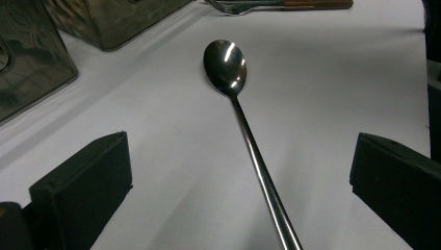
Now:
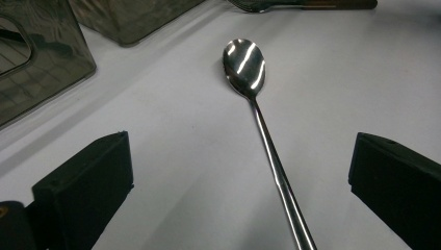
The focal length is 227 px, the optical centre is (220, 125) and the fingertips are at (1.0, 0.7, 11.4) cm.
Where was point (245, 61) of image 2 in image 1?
[225, 61]
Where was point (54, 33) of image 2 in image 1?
[33, 39]
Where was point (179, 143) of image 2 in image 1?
[162, 143]
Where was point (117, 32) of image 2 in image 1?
[98, 37]
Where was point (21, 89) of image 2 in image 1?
[1, 95]
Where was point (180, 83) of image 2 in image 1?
[162, 85]
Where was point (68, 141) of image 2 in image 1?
[50, 146]
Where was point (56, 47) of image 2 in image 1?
[35, 53]
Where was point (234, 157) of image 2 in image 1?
[217, 155]
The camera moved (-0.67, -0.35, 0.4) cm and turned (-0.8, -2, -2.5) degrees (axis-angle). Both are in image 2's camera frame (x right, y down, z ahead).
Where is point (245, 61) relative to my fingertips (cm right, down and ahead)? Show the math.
In image 1: (225, 61)
Lens distortion: small
Corrected for the turn = (225, 61) rotated by (0.8, 2, 2.5) degrees = (236, 58)
Parallax in x = 236 − 245 = -9 px, too small to triangulate
Depth ≈ 18.0 cm
Right of the camera = (x − centre x) × depth / focal length = (245 − 220) × 18.0 / 227 = 2.0 cm
Down from the camera = (y − centre y) × depth / focal length = (61 − 125) × 18.0 / 227 = -5.1 cm
From the fingertips = (right, down, depth) − fingertips = (2.0, -5.1, 18.0) − (1.0, 0.7, 11.4) = (1.0, -5.8, 6.6) cm
Between the fingers? no
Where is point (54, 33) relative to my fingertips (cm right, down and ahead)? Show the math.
In image 1: (33, 39)
Lens distortion: small
Corrected for the turn = (33, 39) rotated by (0.8, 2, 2.5) degrees = (49, 30)
Parallax in x = 49 − 54 = -5 px, too small to triangulate
Depth ≈ 14.1 cm
Right of the camera ≈ -10.5 cm
Down from the camera ≈ -5.7 cm
From the fingertips = (right, down, depth) − fingertips = (-10.5, -5.7, 14.1) − (1.0, 0.7, 11.4) = (-11.5, -6.4, 2.7) cm
Between the fingers? no
